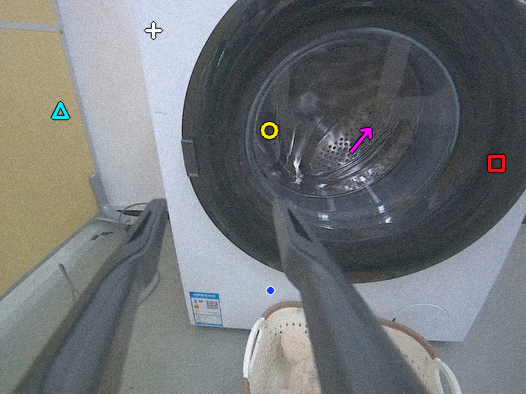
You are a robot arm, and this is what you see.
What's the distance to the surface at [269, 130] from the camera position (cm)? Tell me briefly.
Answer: 44.9 centimetres.
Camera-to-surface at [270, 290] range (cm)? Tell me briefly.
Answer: Estimated at 56.4 centimetres.
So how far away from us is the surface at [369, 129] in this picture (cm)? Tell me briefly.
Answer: Approximately 45.6 centimetres.
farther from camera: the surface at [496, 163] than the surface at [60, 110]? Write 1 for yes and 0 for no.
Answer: 0
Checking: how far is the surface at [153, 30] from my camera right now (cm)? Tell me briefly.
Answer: Somewhere near 35.2 centimetres.
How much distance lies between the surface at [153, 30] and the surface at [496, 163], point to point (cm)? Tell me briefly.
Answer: About 50.2 centimetres.
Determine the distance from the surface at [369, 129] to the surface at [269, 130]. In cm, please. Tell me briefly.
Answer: It's about 16.1 centimetres.
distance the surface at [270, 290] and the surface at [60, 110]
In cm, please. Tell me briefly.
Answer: About 88.8 centimetres, straight-line.
